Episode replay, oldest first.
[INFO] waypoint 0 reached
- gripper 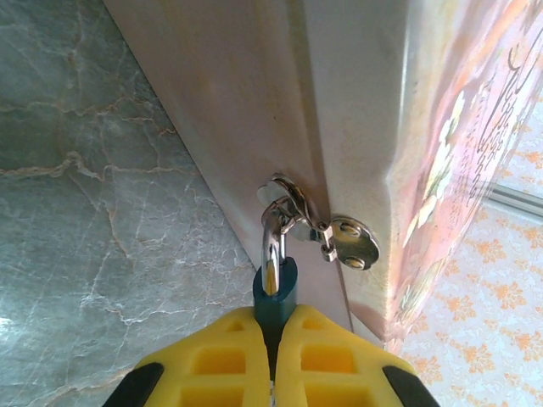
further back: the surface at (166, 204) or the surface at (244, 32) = the surface at (166, 204)
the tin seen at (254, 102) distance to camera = 73 millimetres
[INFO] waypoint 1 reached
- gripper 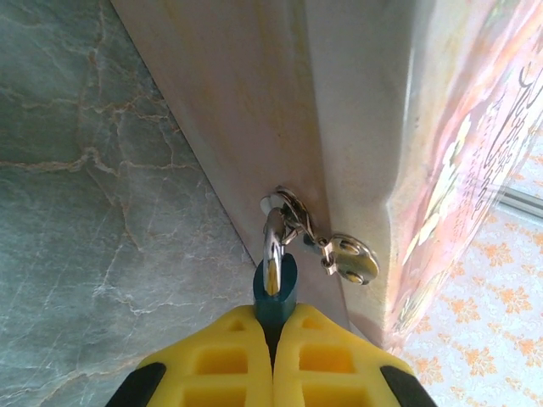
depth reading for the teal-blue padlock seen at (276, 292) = 79 millimetres
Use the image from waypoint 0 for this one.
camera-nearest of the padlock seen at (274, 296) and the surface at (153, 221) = the padlock seen at (274, 296)
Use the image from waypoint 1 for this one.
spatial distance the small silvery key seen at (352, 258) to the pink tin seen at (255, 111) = 42 millimetres
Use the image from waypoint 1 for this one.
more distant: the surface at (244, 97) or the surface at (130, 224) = the surface at (130, 224)
